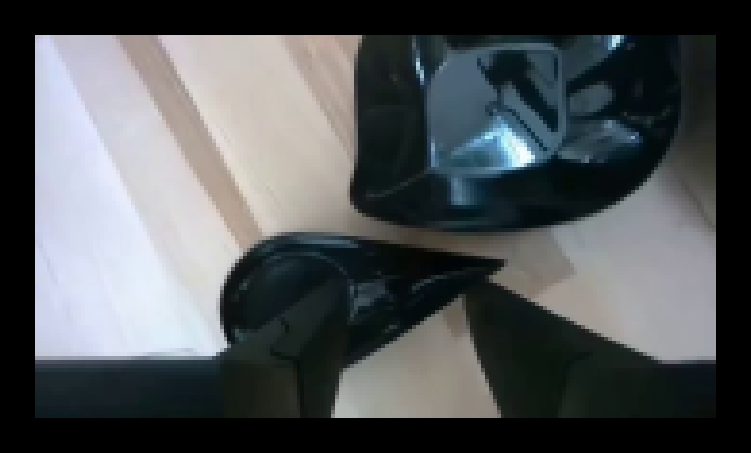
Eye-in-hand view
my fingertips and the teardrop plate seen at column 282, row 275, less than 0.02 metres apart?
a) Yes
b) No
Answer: b)
